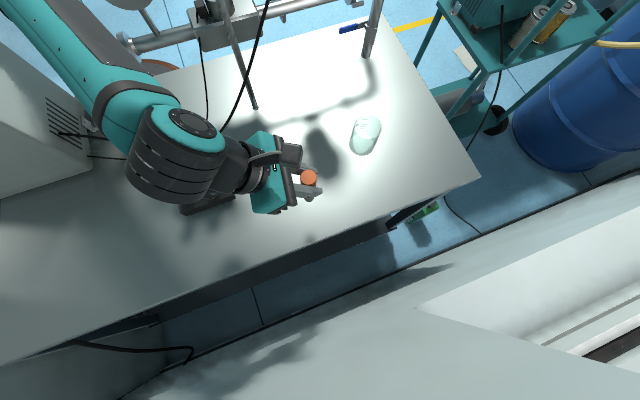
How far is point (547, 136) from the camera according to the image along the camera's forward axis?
1.487m

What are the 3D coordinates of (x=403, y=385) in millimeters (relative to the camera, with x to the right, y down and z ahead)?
(81, 181, 258)

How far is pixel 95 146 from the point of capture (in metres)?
0.663

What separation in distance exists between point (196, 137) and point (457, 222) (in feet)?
5.130

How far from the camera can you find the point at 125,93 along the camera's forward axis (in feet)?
0.869

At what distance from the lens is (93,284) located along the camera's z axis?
56.9 centimetres

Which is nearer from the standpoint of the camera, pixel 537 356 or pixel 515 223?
pixel 537 356

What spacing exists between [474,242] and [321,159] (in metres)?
1.007

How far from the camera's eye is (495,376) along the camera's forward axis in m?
0.215

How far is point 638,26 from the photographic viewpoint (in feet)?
3.430

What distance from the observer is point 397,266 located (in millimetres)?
1437

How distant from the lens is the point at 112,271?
578 mm

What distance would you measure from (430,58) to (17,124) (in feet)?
6.864

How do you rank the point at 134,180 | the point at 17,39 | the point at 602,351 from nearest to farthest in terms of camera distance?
the point at 134,180, the point at 602,351, the point at 17,39

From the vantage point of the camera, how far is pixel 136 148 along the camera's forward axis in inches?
9.99

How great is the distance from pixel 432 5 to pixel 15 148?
2487 millimetres

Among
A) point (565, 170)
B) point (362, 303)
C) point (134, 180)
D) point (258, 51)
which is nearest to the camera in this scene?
point (134, 180)

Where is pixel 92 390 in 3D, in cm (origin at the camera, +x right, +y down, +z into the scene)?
(-73.3, 61.4, 85.2)

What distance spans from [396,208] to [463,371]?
1.381ft

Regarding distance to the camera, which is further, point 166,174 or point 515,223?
point 515,223

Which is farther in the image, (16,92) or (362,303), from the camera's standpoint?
(362,303)

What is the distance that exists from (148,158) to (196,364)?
41.64 inches

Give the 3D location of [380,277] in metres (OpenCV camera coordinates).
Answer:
(0.304, 0.389, 1.328)
